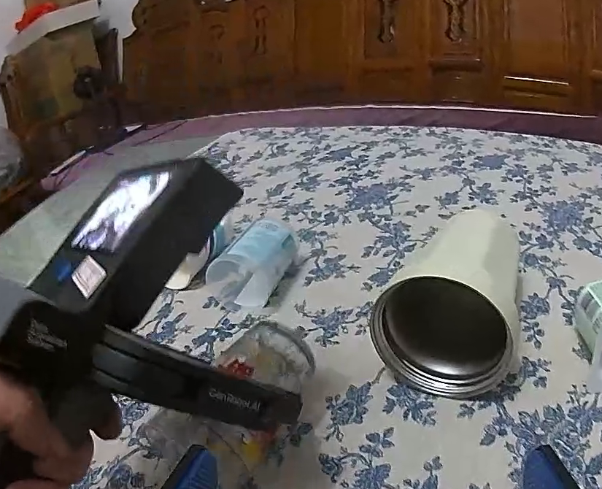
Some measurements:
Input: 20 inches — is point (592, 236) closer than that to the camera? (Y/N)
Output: Y
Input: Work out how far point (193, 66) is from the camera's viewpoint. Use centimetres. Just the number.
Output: 175.6
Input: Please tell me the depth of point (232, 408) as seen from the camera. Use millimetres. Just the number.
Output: 174
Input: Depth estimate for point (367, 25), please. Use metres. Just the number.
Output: 1.355
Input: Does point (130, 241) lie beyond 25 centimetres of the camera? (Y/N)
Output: N
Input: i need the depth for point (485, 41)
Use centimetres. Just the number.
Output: 118.0
